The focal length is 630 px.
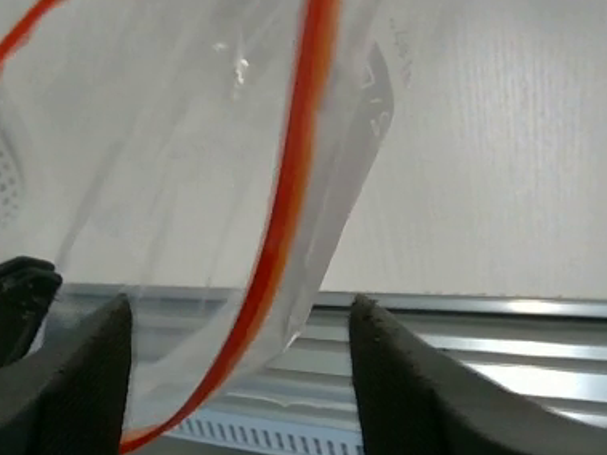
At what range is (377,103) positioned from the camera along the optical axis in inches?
14.14

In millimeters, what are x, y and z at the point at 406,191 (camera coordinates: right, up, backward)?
(62, 23, -377)

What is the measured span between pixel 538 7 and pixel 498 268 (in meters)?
0.14

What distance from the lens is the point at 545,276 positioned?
1.203ft

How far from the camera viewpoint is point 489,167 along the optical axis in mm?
353

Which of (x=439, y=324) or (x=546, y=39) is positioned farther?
(x=439, y=324)

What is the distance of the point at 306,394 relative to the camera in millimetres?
468

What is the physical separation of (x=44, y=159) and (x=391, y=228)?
0.894 feet

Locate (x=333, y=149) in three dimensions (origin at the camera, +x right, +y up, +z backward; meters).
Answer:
(0.019, 0.048, -0.377)

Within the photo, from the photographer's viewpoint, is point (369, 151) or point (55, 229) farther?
point (55, 229)

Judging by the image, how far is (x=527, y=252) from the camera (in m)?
0.36

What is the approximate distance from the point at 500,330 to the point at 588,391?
2.49 inches

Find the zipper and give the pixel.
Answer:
(305, 120)

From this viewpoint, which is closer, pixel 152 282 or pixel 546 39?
pixel 546 39

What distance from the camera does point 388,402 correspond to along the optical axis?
0.09 meters

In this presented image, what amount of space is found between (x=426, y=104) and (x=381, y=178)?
0.05 metres

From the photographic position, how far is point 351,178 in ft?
1.26

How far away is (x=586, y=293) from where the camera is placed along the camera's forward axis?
1.186ft
